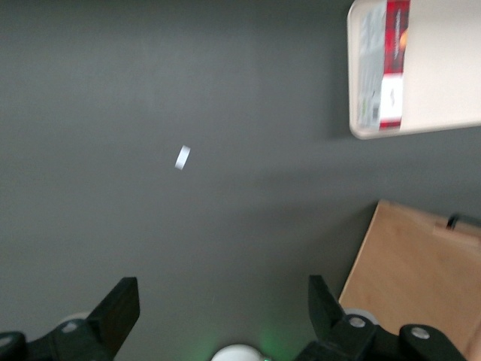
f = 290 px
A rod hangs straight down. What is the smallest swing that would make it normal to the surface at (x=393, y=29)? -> 3 deg
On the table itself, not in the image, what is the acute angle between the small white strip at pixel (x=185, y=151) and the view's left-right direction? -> 65 deg
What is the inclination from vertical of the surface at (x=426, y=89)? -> 90 deg
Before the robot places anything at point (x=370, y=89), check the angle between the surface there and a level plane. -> 89 deg
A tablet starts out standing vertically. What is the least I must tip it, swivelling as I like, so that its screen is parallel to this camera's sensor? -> 75 deg
